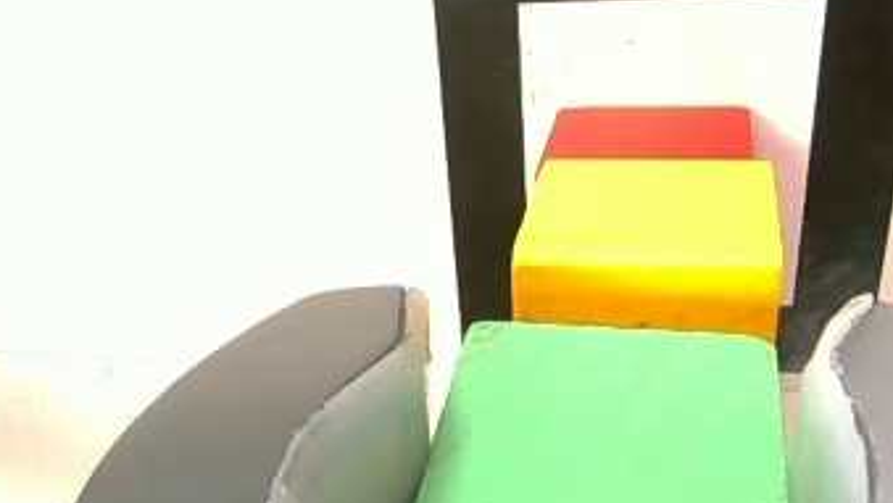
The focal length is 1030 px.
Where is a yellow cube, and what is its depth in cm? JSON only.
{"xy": [667, 246], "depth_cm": 15.6}
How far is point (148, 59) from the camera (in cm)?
24.1
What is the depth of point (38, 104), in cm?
25.4
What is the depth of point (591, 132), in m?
0.210
